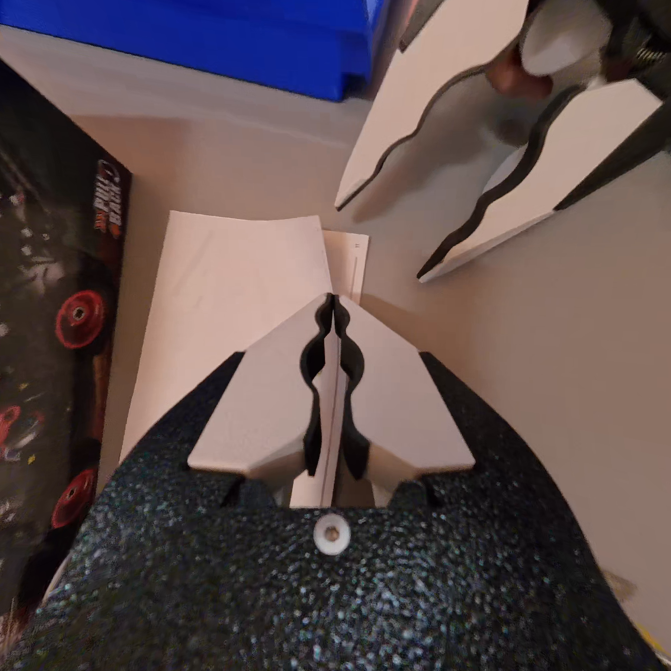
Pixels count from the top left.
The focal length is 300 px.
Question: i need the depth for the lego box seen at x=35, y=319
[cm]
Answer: 13.6 centimeters or so.

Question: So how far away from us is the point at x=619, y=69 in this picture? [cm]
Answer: About 10.2 centimeters from the camera.

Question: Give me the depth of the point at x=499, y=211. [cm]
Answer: The camera is 12.9 centimeters from the point at x=499, y=211.

